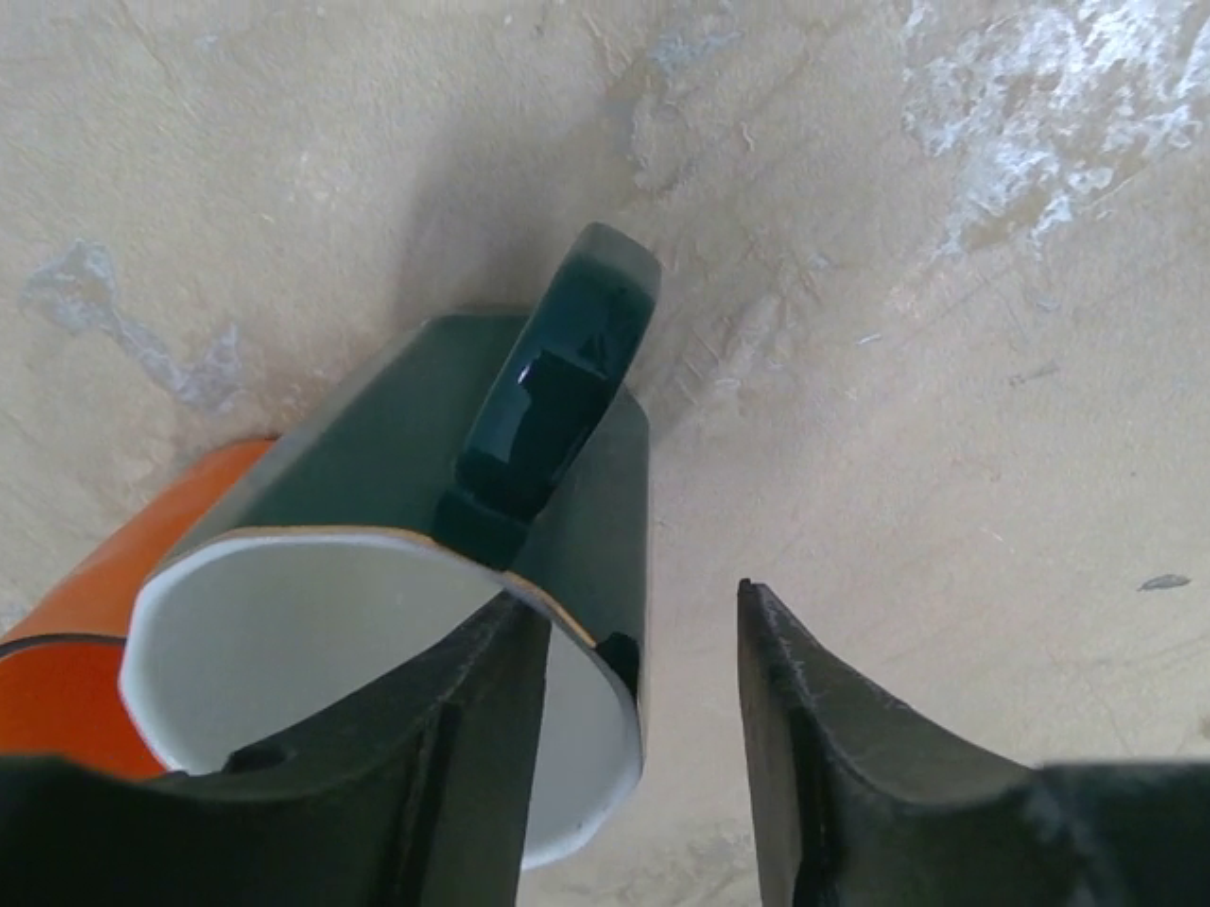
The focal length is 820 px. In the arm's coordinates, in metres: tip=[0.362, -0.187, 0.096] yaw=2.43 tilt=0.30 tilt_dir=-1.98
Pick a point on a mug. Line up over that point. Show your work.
Mug: pixel (452, 492)
Where the gripper would land: (642, 593)
Error right in the image ≈ -0.025 m
Error up in the image ≈ 0.032 m
Image right, in the arm's axes = (cos(yaw), sin(yaw)) = (cos(2.43), sin(2.43)) = (-0.757, 0.653)
Image up, in the arm's axes = (-sin(yaw), cos(yaw)) = (-0.653, -0.757)
Move = error right × image right + error up × image up = -0.025 × (-0.757, 0.653) + 0.032 × (-0.653, -0.757) = (-0.002, -0.041) m
Goal = tip + move = (0.362, -0.187) + (-0.002, -0.041) = (0.360, -0.228) m
Length of the move = √((-0.002)² + (-0.041)²) = 0.041 m
Lined up before the move (within 0.02 m)? 0.041 ≥ 0.02, so no
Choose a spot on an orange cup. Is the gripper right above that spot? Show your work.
Orange cup: pixel (34, 690)
Where the gripper would land: (642, 593)
Error right in the image ≈ -0.147 m
Error up in the image ≈ -0.049 m
Image right, in the arm's axes = (cos(yaw), sin(yaw)) = (cos(2.43), sin(2.43)) = (-0.757, 0.653)
Image up, in the arm's axes = (-sin(yaw), cos(yaw)) = (-0.653, -0.757)
Move = error right × image right + error up × image up = -0.147 × (-0.757, 0.653) + (-0.049) × (-0.653, -0.757) = (0.143, -0.059) m
Goal = tip + move = (0.362, -0.187) + (0.143, -0.059) = (0.505, -0.246) m
Length of the move = √(0.143² + (-0.059)²) = 0.155 m
Lined up (within 0.02 m)? 0.155 ≥ 0.02, so no
